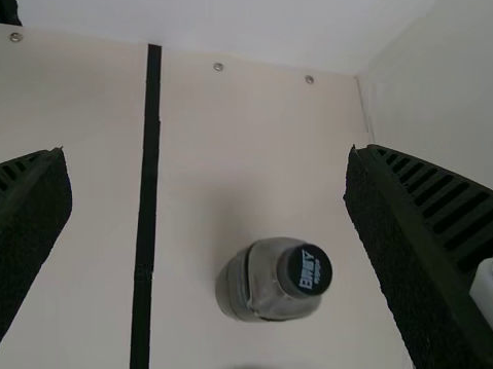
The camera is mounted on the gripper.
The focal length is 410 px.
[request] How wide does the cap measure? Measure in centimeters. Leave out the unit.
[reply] 4.1
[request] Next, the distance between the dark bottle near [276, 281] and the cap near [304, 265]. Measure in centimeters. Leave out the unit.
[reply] 2.8
